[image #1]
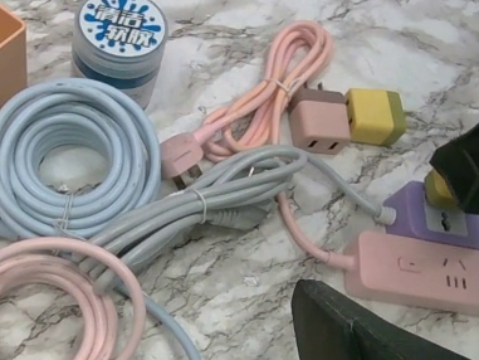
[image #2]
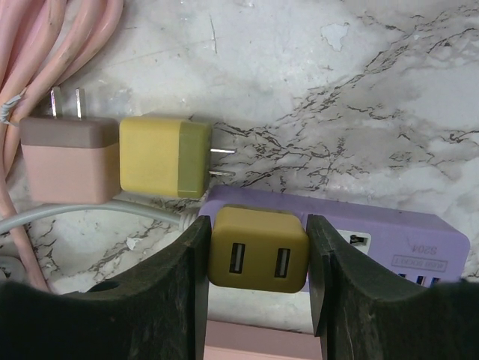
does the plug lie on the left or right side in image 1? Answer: right
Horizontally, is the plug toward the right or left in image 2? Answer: left
